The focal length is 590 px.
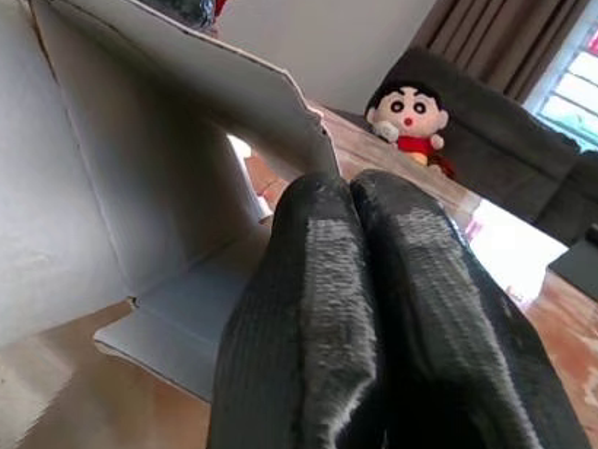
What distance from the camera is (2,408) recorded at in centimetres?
14.7

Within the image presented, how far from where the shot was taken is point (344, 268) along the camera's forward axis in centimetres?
6.2

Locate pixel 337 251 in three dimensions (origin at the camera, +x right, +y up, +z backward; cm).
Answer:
(0.4, -0.3, -6.5)

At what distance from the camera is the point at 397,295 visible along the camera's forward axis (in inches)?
2.44

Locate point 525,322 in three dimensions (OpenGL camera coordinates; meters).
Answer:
(0.024, -0.010, -0.064)

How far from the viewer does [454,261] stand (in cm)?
6.5

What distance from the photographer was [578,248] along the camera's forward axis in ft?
2.133

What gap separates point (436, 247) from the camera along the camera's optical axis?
6.7 centimetres

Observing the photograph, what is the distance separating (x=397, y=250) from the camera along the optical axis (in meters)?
0.066

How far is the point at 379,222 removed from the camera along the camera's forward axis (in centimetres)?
7.2

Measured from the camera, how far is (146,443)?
162mm
